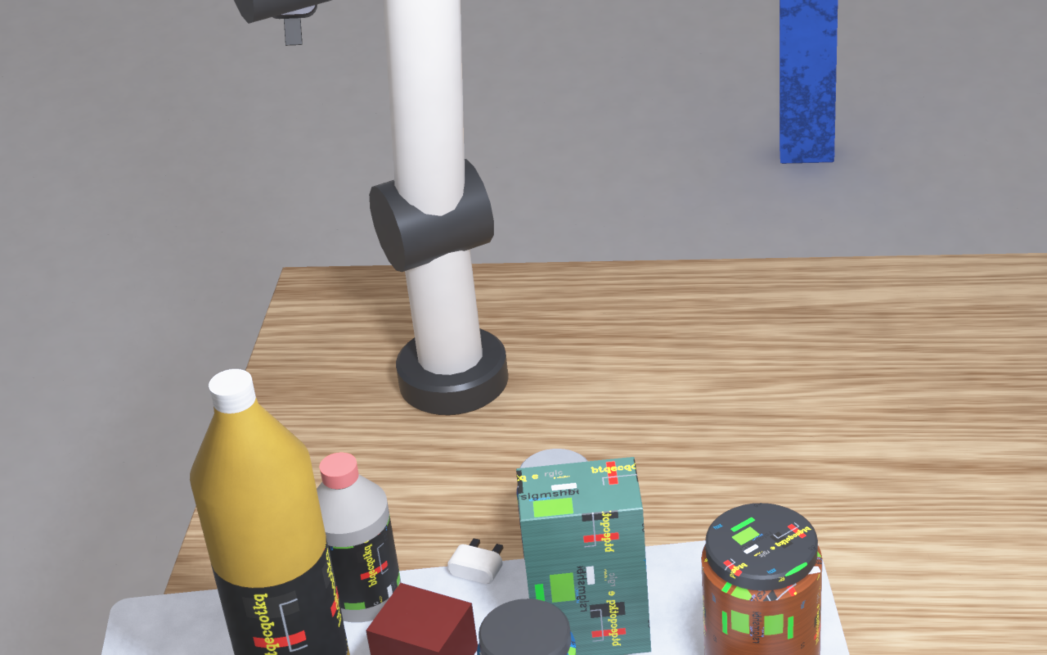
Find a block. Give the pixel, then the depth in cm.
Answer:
(423, 625), 137.5 cm

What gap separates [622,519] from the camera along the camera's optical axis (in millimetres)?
1316

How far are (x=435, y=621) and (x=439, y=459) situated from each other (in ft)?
0.881

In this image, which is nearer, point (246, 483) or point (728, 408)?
point (246, 483)

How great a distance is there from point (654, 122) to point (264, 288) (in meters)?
0.964

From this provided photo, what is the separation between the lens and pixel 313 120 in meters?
3.947

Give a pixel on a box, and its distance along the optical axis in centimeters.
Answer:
(588, 551), 133.3 centimeters

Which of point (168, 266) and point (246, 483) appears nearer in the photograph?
point (246, 483)

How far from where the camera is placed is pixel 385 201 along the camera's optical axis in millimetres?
1561

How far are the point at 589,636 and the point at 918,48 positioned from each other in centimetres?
287.1

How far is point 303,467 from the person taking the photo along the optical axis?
1.255 m

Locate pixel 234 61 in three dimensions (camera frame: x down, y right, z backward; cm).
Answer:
(-64.4, -70.1, -422.5)

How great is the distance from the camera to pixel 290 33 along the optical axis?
5.478ft

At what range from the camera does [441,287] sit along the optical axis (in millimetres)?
1612

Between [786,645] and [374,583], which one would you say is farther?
[374,583]

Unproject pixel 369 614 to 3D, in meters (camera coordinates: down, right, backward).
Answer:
(0.239, -0.129, -1.452)

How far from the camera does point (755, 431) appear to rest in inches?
63.66

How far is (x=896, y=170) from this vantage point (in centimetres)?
356.1

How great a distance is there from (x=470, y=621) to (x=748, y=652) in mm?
235
